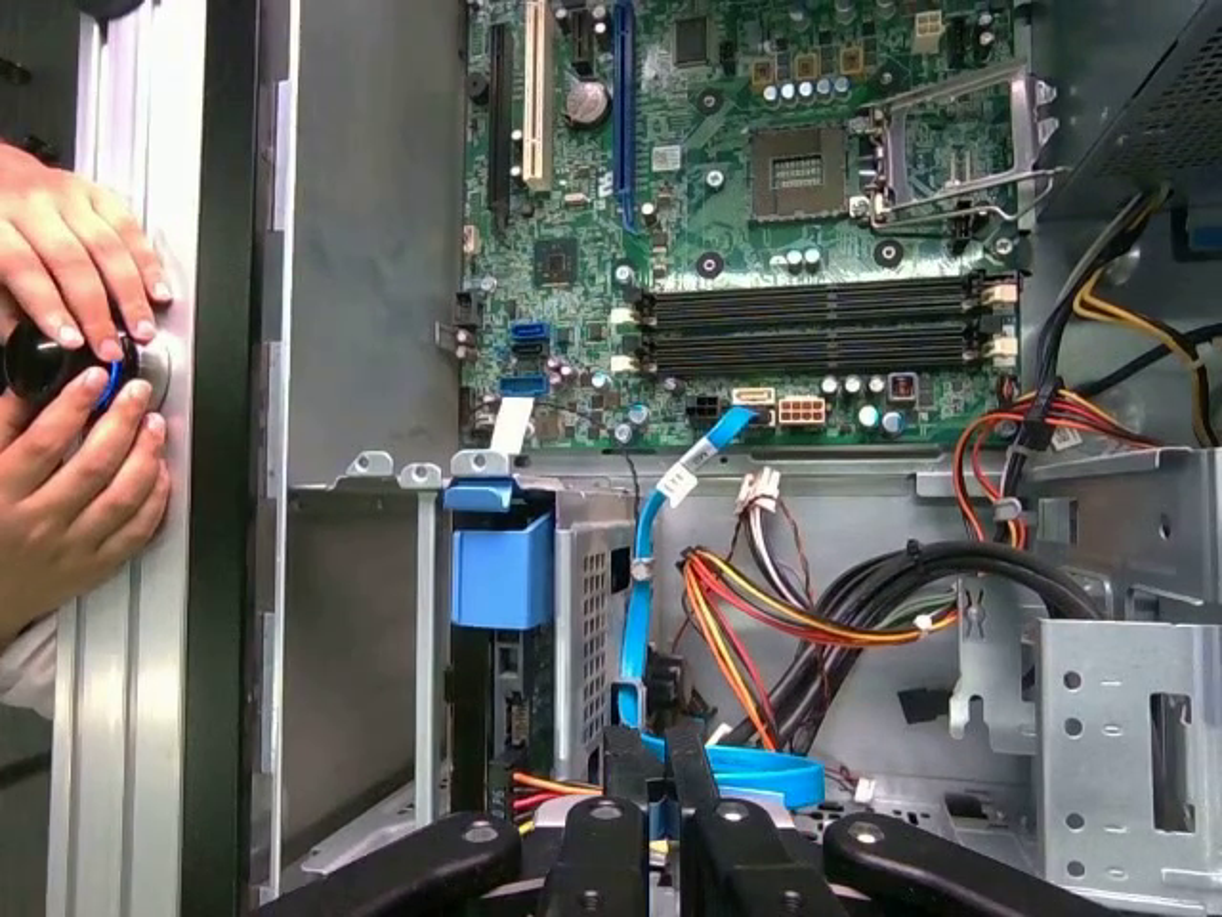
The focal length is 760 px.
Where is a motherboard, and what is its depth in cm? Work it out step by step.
Pixel: (718, 218)
Edge pixels: (466, 224), (1016, 224)
Apparent size = 1016 - 466 = 550 px
Physical size ≈ 24.0 cm
Depth = focal length × physical size / apparent size = 760 × 24.0 / 550 = 33.2 cm
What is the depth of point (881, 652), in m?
0.321
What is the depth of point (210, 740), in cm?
20.4
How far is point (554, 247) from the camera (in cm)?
34.9
